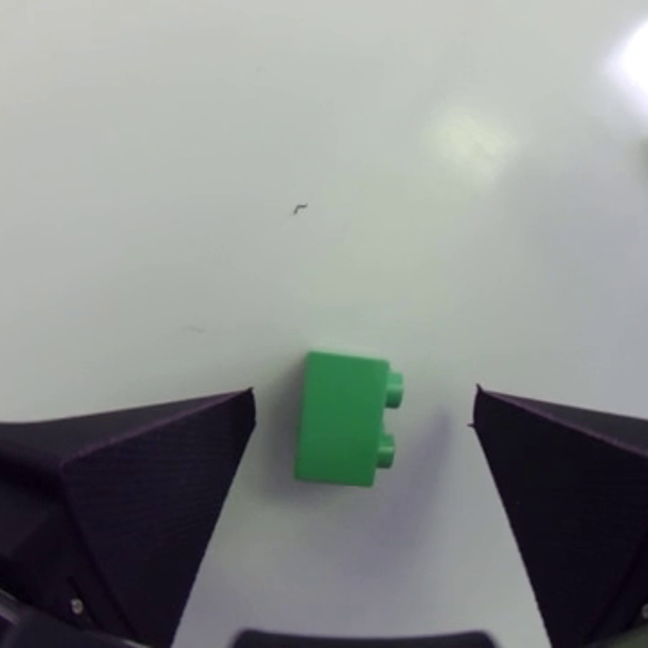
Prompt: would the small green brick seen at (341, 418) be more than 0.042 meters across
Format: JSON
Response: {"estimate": false}

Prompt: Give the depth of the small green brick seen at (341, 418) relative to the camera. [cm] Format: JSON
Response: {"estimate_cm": 9.1}

